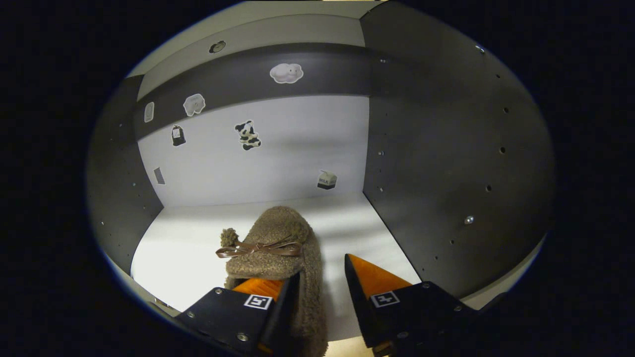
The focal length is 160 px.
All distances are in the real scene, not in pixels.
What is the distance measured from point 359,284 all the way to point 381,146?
0.661 ft

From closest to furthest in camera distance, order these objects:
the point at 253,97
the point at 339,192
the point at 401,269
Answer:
1. the point at 401,269
2. the point at 253,97
3. the point at 339,192

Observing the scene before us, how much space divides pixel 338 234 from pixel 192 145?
303mm

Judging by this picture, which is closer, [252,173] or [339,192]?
[252,173]

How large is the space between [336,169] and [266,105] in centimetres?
17.5

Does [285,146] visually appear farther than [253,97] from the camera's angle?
Yes

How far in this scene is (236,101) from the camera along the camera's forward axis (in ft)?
0.613

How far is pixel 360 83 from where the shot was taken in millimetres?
192

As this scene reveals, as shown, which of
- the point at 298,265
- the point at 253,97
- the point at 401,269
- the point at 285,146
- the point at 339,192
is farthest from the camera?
the point at 339,192

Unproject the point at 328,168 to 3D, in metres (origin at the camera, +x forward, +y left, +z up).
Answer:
(0.286, -0.019, 0.029)

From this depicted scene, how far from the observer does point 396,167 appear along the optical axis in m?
0.182

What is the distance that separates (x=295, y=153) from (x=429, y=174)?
203 mm

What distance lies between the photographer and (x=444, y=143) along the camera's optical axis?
95mm

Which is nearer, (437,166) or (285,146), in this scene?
(437,166)

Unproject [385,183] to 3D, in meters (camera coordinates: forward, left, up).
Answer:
(0.218, -0.099, -0.002)

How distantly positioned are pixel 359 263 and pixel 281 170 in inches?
8.41

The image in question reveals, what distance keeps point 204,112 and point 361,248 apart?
33.5cm

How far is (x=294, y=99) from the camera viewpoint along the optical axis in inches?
7.90

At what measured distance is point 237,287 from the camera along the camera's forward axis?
7.2cm

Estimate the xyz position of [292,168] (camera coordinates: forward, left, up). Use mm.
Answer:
(276, 45, 27)

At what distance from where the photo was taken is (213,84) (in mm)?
157

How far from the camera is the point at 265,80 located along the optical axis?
0.175 meters

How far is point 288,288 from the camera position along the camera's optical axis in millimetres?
83
